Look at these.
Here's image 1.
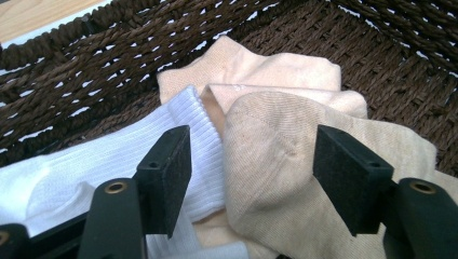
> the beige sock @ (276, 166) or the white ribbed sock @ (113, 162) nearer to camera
beige sock
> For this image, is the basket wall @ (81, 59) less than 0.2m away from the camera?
yes
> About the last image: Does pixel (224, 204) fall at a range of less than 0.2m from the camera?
yes
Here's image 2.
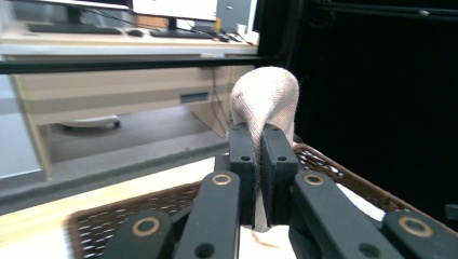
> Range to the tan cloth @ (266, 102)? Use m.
0.100
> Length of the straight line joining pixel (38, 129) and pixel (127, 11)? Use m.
0.882
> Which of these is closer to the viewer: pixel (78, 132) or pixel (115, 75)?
pixel (115, 75)
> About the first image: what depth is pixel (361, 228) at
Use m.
0.069
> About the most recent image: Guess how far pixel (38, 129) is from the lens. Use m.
1.171
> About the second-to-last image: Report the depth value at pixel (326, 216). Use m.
0.113
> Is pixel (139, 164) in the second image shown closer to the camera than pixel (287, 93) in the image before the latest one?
no
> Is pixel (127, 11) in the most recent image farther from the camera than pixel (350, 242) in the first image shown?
yes
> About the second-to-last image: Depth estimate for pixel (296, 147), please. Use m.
0.114
